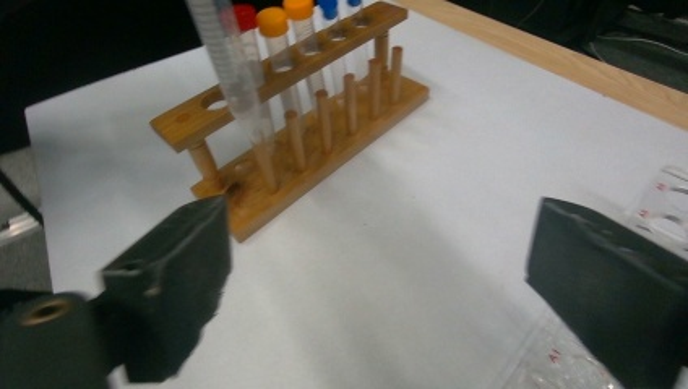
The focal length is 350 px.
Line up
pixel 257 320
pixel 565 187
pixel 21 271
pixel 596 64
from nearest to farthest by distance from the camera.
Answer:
pixel 257 320
pixel 565 187
pixel 596 64
pixel 21 271

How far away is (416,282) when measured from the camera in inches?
9.31

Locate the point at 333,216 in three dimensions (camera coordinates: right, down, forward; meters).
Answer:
(-0.008, 0.018, 0.278)

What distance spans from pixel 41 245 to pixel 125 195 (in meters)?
1.088

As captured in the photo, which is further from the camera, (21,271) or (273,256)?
(21,271)

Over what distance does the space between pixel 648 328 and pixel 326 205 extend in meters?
0.236

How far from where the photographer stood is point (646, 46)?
151.0 cm

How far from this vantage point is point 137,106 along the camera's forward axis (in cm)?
40.1

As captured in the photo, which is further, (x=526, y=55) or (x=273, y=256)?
(x=526, y=55)

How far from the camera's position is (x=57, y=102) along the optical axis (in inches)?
16.45

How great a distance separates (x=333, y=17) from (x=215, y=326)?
0.244 meters

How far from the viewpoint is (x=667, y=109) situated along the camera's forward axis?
0.362m

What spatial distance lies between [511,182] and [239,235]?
0.220 meters

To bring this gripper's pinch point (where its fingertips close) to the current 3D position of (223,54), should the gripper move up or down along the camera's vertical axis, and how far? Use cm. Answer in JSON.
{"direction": "up", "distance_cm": 6.8}

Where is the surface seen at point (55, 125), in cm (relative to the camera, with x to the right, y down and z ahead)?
(-31.7, -7.6, 38.7)

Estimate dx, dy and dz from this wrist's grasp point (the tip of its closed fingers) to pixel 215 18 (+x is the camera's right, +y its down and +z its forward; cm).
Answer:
(-6.1, -7.8, 3.0)

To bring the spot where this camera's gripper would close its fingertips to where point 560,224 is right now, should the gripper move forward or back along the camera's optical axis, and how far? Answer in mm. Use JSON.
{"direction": "back", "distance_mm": 33}

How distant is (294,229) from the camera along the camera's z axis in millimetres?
273

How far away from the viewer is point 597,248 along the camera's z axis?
7.0 centimetres

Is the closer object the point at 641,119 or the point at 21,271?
the point at 641,119

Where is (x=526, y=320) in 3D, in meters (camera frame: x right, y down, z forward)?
(0.113, 0.078, 0.215)

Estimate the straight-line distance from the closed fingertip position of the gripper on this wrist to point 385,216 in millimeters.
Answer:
164

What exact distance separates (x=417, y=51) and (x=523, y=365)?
14.34 inches

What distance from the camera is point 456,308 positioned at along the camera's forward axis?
223mm

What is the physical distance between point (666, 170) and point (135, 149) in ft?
1.366

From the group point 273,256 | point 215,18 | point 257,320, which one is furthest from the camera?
point 273,256

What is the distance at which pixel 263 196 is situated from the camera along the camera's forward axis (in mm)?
277
